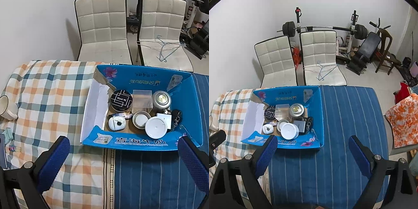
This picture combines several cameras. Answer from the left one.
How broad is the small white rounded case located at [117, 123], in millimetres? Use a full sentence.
The real width of the small white rounded case located at [117, 123] is roughly 56 millimetres.
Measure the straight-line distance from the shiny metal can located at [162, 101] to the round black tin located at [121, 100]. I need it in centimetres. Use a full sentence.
The 3D distance between the shiny metal can located at [162, 101] and the round black tin located at [121, 100] comes to 13.4 centimetres.
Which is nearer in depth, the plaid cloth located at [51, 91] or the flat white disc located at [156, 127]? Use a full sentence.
Looking at the plaid cloth located at [51, 91] and the flat white disc located at [156, 127], the camera sits closer to the flat white disc.
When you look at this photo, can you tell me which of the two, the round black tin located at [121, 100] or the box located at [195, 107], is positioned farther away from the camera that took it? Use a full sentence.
Of the round black tin located at [121, 100] and the box located at [195, 107], the one sitting further away is the round black tin.
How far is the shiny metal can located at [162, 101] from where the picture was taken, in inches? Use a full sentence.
The camera is separated from the shiny metal can located at [162, 101] by 16.5 inches.
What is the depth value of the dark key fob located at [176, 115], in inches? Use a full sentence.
The distance from the camera to the dark key fob located at [176, 115] is 16.3 inches.
